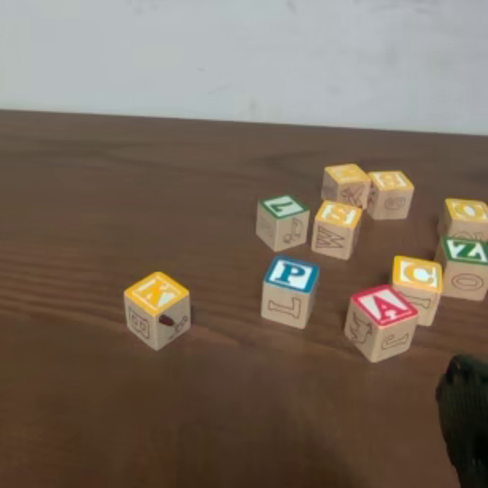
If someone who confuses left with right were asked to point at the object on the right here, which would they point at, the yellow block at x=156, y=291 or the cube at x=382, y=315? The yellow block
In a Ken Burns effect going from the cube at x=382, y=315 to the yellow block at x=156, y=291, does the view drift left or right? Left
